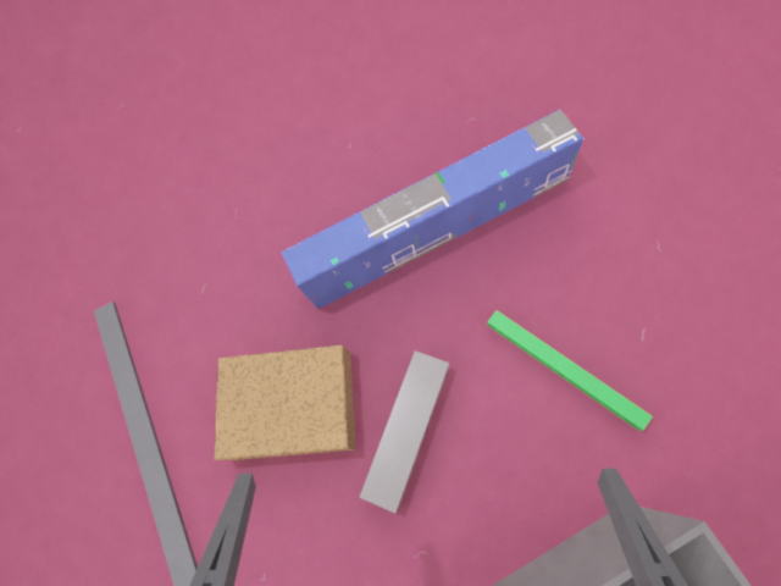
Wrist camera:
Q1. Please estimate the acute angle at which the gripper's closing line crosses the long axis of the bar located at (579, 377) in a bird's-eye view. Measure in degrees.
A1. 39

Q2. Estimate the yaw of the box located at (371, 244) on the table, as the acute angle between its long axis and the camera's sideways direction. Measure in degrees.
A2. 27

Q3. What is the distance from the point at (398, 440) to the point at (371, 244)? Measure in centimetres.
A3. 10

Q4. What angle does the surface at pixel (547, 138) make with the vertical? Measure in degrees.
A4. 90

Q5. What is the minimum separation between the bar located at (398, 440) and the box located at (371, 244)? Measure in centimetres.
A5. 5

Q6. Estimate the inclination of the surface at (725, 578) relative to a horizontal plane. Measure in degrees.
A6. 90

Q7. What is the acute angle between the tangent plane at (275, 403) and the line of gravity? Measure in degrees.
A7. 90

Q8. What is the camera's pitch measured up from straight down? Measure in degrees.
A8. 20

